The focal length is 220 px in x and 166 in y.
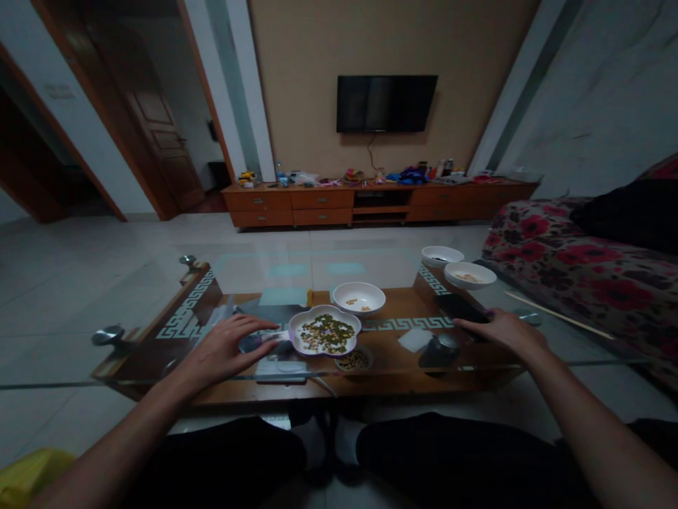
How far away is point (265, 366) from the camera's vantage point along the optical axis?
673 mm

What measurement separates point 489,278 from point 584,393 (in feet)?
1.215

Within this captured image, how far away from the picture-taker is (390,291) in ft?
3.704

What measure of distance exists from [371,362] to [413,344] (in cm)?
18.5

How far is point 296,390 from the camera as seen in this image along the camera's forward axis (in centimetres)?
62.7

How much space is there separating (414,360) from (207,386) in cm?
65.9

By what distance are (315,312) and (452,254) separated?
51.5cm

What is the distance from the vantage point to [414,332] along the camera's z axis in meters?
0.855

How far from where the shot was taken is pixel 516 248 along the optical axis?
119.7 centimetres

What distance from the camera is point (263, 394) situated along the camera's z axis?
0.610 meters

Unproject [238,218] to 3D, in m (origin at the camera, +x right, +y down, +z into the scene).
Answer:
(-0.870, -0.406, 1.821)

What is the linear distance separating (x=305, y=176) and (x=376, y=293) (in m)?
1.692

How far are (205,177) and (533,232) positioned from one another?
153.76 inches

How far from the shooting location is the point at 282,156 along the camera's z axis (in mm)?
1896

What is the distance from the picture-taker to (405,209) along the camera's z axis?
1998 mm

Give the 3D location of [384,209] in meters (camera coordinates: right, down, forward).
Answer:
(0.381, -0.509, 1.946)

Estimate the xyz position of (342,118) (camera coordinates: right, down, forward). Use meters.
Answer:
(0.049, -3.621, 4.476)

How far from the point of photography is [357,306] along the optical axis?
0.535 meters
